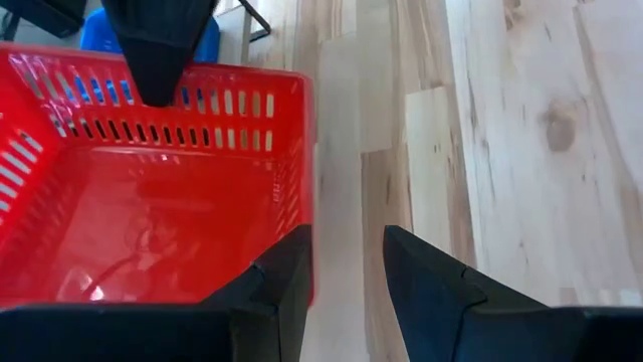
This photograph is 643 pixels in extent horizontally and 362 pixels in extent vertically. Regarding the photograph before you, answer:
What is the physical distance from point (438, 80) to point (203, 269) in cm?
24.6

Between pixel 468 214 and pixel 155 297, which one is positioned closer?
pixel 155 297

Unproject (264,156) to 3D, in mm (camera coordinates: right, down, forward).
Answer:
(-41, -19, 227)

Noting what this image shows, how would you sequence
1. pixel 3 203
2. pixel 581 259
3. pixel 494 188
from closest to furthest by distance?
pixel 3 203 → pixel 581 259 → pixel 494 188

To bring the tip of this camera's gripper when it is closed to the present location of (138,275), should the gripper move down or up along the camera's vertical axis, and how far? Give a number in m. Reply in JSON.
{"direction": "down", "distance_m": 0.035}

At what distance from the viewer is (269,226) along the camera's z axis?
0.211m

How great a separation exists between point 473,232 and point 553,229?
0.168 ft

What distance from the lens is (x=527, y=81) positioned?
256 millimetres

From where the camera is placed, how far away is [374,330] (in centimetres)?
26.4

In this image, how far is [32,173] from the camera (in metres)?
0.199

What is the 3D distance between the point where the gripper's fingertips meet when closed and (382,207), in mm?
182

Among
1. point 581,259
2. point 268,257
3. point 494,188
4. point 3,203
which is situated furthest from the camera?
point 494,188

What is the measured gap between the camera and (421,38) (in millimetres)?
309

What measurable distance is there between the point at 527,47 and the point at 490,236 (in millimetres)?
157

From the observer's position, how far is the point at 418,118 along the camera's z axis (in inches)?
11.46

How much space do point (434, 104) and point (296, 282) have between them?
256mm

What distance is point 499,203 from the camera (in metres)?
0.245

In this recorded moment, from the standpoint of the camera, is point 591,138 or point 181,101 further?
point 591,138

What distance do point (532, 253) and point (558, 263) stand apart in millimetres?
16

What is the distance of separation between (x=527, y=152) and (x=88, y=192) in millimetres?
309

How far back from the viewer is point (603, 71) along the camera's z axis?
0.772 feet

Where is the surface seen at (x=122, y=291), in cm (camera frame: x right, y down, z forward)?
(-11.8, 6.3, 18.8)

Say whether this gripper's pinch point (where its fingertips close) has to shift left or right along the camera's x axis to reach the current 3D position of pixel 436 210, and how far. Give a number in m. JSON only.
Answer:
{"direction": "right", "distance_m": 0.082}

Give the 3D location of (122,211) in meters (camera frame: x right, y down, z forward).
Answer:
(-0.129, 0.018, 0.206)

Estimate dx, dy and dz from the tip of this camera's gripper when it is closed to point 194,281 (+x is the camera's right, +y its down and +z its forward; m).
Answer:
(-0.088, 0.039, 0.085)

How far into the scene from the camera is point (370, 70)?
32.6 centimetres

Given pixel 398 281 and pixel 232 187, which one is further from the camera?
pixel 232 187
